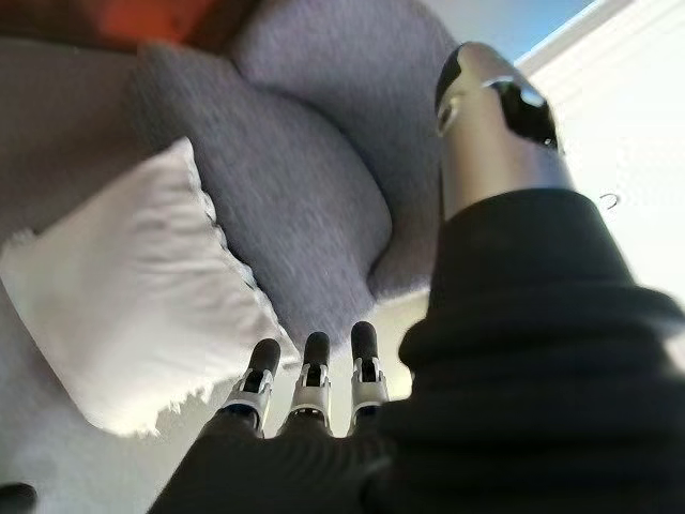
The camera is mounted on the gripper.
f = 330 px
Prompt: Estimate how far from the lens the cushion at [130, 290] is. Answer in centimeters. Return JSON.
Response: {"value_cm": 45.9}

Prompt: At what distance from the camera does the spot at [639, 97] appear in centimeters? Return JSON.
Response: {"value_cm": 147.9}

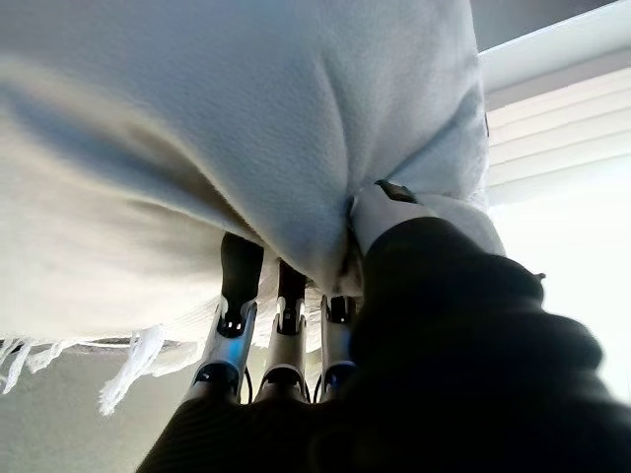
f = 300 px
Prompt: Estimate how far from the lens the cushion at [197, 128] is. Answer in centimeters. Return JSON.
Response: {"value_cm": 7.4}

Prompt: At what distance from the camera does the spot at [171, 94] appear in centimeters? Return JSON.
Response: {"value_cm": 7.1}

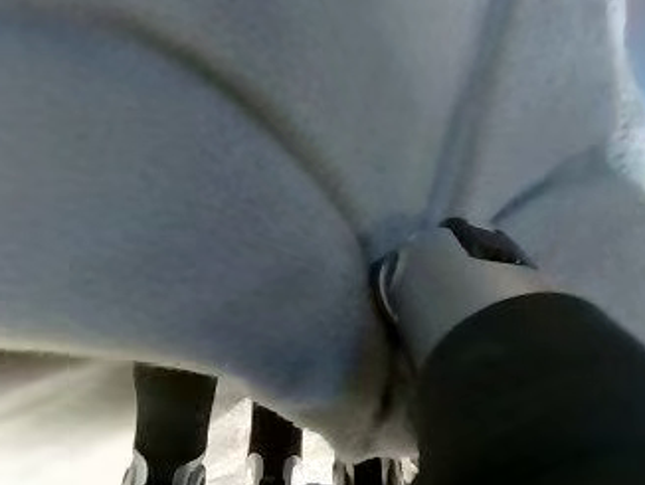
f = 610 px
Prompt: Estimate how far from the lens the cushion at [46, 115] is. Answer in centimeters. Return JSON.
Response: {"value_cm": 7.4}

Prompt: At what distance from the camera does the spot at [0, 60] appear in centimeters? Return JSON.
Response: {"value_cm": 7.2}

